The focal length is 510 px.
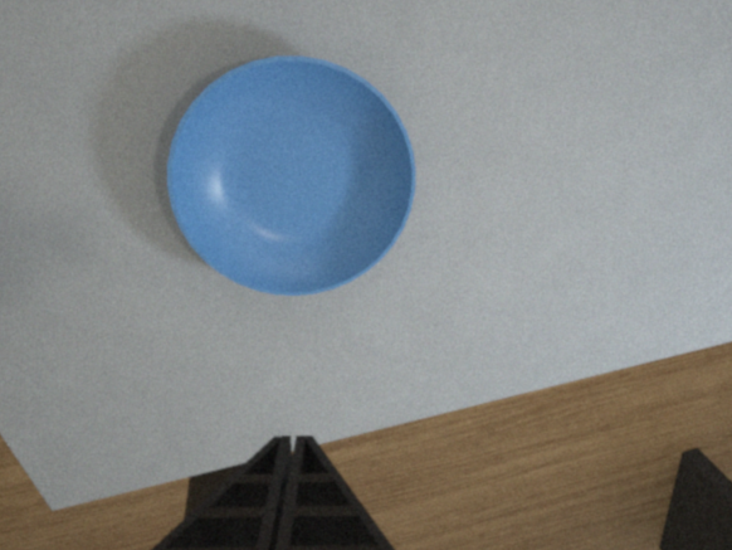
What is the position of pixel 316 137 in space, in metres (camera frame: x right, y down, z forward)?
(-0.037, -0.103, 0.385)

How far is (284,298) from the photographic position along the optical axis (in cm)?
44.7

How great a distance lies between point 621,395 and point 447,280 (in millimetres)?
1407

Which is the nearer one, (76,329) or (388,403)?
(76,329)

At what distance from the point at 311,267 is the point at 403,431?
1.184m

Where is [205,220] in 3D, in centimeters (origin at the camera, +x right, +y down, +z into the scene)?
(-11.9, -4.0, 38.0)

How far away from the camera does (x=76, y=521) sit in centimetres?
141.1

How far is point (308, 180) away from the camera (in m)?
0.399

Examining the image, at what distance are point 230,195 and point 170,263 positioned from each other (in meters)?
0.078

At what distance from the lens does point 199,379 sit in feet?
1.536

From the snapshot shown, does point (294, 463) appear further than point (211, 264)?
No

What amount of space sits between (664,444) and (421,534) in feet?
2.951

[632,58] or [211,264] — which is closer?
[211,264]

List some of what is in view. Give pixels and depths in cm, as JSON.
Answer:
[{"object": "bowl", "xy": [291, 175], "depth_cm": 39.4}]

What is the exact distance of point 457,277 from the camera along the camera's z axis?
1.547ft

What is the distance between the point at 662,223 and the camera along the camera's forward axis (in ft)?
1.602

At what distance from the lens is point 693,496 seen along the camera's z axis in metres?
1.791

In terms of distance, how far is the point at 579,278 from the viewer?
1.639ft
